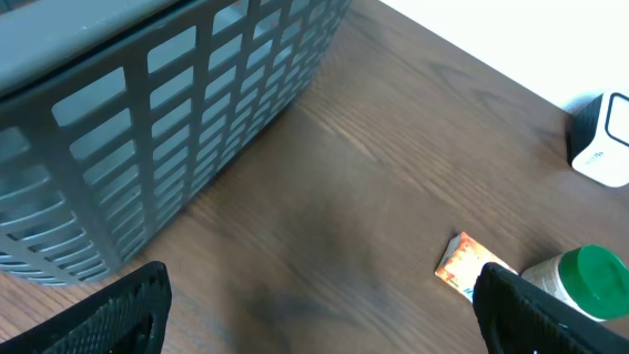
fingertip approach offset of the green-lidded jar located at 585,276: 178 mm
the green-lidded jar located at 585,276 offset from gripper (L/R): right 247 mm
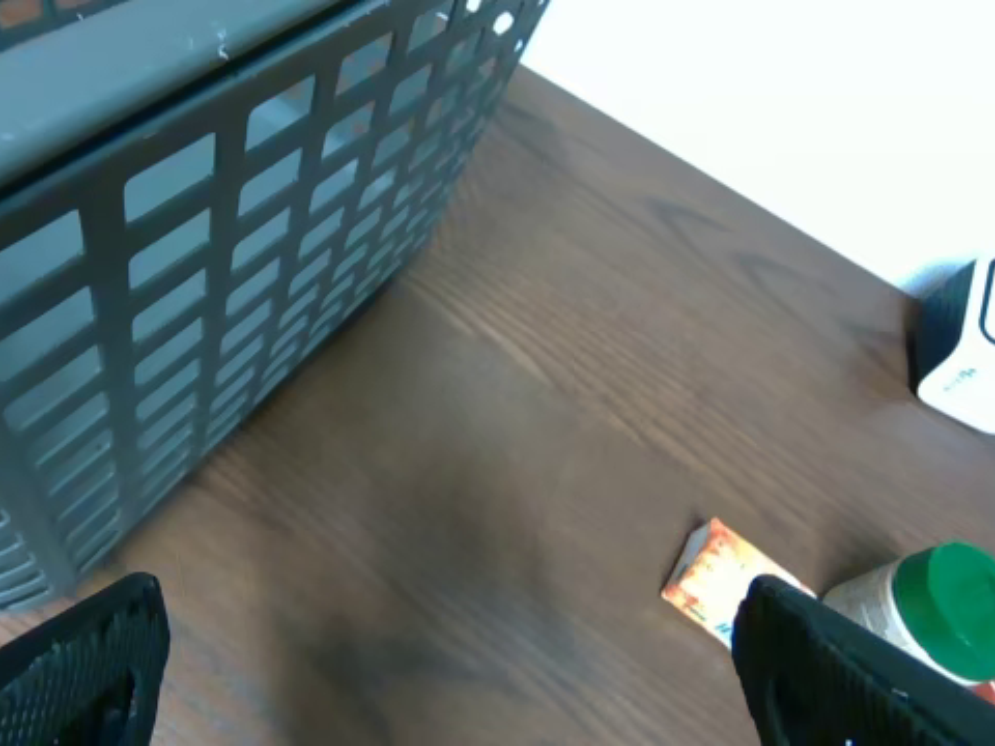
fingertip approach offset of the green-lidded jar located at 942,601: 175 mm
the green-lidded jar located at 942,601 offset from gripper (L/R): right 244 mm
